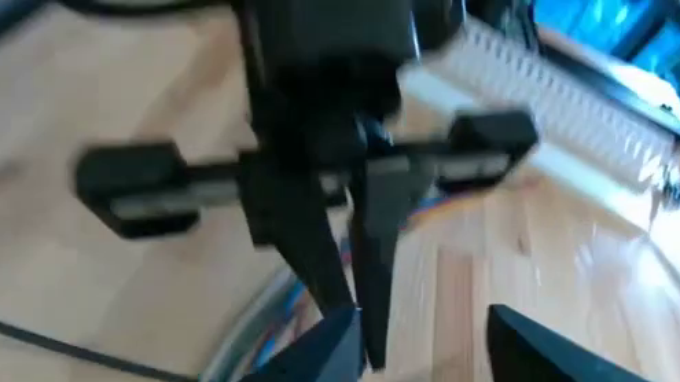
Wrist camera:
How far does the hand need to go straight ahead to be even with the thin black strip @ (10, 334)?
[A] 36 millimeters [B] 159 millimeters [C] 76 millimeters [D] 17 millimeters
C
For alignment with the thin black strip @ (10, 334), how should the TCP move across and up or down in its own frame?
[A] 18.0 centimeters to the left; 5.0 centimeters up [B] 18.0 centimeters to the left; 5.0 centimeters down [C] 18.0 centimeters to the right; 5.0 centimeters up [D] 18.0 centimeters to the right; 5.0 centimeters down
B
